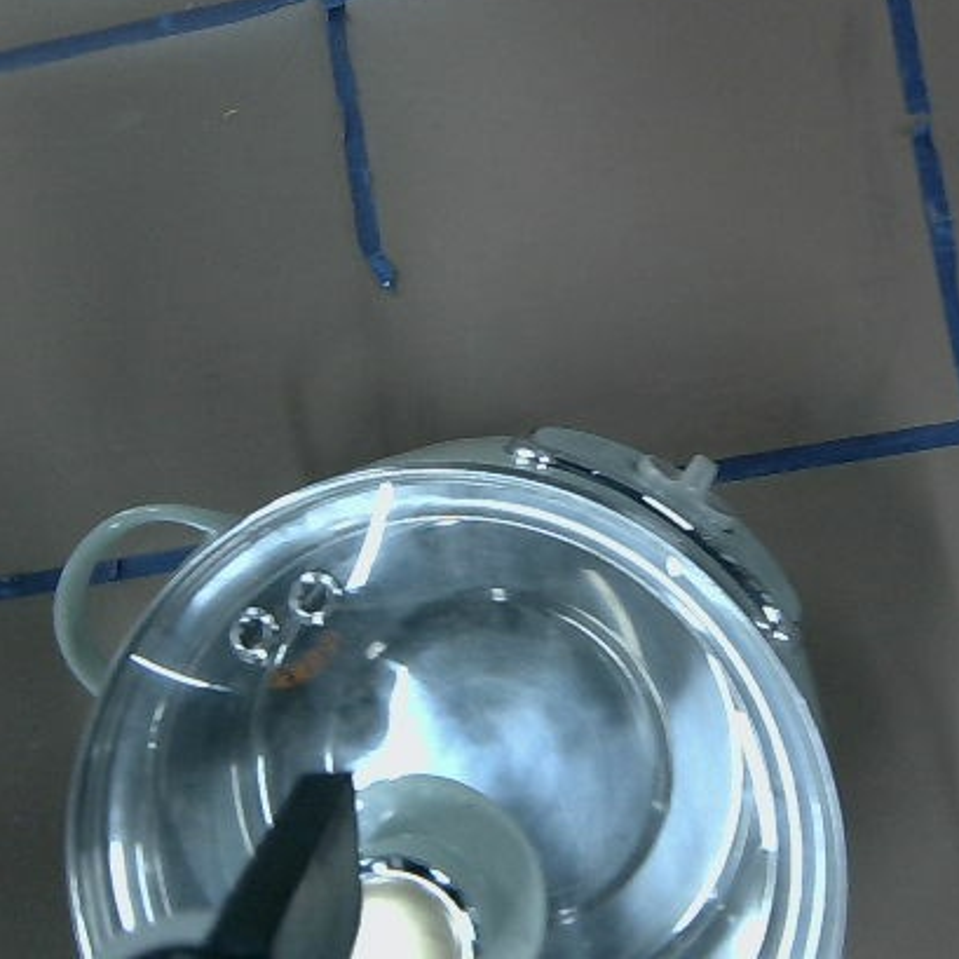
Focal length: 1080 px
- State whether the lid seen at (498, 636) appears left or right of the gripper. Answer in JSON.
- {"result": "left"}
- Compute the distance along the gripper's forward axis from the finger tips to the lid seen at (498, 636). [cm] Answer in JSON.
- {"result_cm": 26.3}
